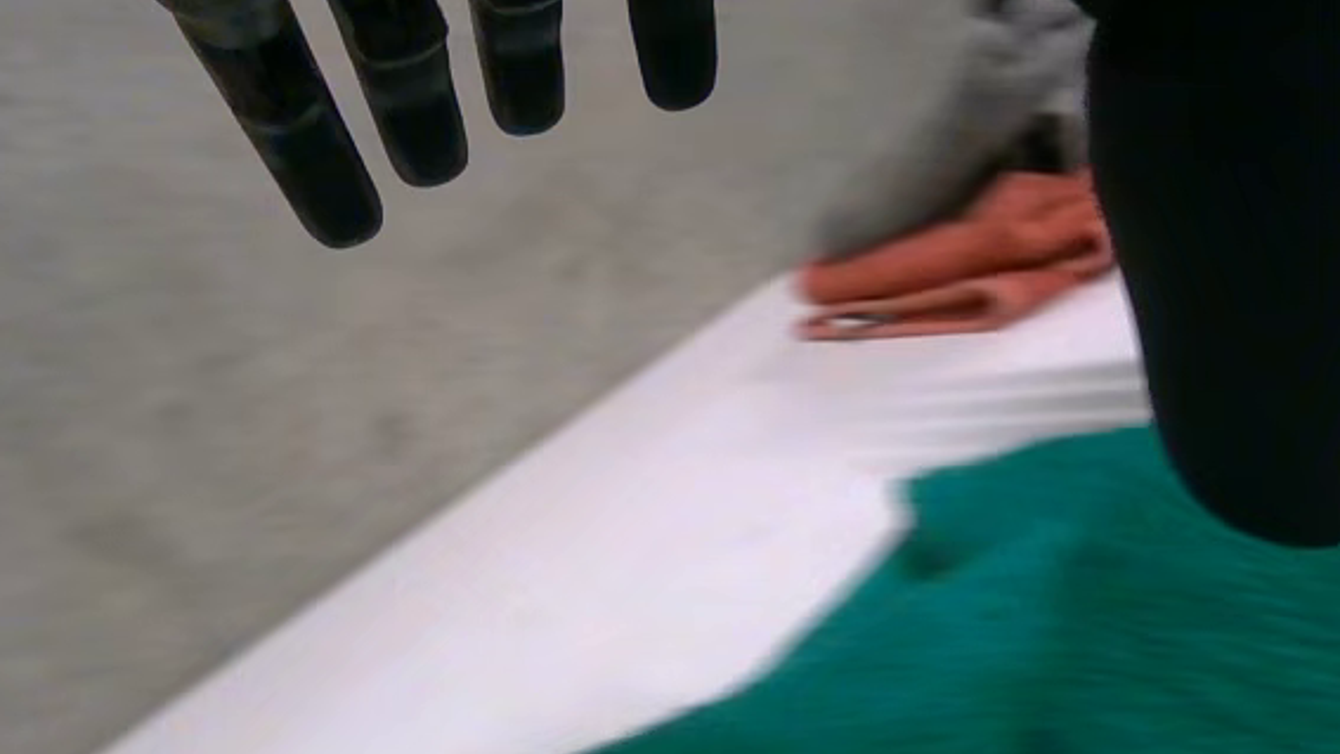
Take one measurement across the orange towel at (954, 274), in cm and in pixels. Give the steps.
Actual span ~ 6.6 cm
Edge pixels: (932, 227), (980, 330)
Apparent span = sqrt((980 - 932)**2 + (330 - 227)**2) = 114 px
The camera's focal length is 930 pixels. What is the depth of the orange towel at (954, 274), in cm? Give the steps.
Depth = focal length * actual span / apparent span = 930 * 6.6 / 114 = 53.8 cm
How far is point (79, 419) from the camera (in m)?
0.545
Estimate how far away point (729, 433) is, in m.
0.554
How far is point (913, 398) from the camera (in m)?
0.475
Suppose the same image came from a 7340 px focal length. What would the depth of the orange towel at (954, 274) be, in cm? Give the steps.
Depth = focal length * actual span / apparent span = 7340 * 6.6 / 114 = 424.9 cm
